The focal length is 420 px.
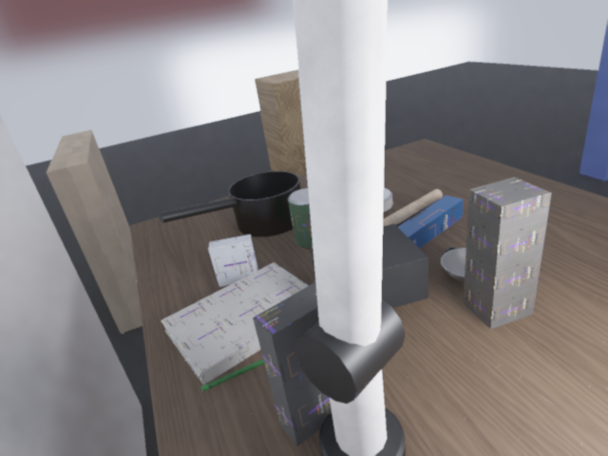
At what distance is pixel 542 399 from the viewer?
49.8 cm

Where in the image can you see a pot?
(252, 212)

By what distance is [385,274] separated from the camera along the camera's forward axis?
64.2 cm

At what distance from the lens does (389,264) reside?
2.119 feet

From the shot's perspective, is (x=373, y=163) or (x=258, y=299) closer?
(x=373, y=163)

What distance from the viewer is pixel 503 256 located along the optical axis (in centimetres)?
55.1

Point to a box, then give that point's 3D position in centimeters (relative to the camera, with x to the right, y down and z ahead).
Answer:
(504, 250), at (26.4, 2.9, 54.7)

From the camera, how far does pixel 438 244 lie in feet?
2.701

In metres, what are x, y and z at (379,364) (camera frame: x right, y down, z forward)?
(0.066, 0.120, 0.366)

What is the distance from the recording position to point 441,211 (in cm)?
84.9

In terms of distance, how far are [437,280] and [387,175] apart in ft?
1.654

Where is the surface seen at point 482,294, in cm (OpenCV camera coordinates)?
(25.9, 9.7, 60.5)

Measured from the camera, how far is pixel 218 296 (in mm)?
735

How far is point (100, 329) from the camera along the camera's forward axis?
1168mm

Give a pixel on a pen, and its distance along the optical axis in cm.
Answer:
(232, 375), 59.2 cm

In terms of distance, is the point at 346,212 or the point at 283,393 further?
the point at 283,393

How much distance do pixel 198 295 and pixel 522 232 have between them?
55.5 centimetres

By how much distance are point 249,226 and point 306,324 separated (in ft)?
1.780

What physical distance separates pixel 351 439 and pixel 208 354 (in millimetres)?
270

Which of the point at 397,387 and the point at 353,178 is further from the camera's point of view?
the point at 397,387
